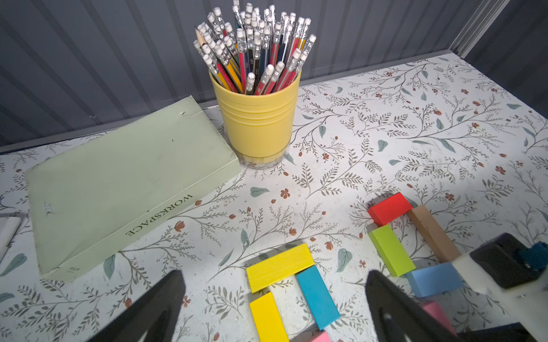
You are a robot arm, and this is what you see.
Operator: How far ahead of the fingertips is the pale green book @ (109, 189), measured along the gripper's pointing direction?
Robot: Around 6.9 inches to go.
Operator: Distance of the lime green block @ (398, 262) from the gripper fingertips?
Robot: Something like 9.7 inches.
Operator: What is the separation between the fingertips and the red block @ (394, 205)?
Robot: 11.0 inches, roughly.
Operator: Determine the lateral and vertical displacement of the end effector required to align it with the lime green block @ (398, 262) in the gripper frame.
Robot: Go 6.7 inches right and 5.3 inches down.
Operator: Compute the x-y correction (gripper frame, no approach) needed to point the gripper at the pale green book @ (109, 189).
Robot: Move the gripper 9.4 inches left and 2.4 inches down.
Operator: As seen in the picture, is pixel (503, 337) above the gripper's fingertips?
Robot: No.
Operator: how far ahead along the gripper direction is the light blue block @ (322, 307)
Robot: Still 3.0 inches.
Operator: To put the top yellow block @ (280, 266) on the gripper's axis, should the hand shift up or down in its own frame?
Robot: It's down.
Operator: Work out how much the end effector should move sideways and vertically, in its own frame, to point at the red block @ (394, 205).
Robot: The alignment correction needed for the red block @ (394, 205) in the gripper's own frame is 7.5 inches right and 3.7 inches down.
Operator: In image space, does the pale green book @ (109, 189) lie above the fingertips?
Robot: Yes.
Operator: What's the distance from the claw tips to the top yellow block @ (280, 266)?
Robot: roughly 7.0 inches
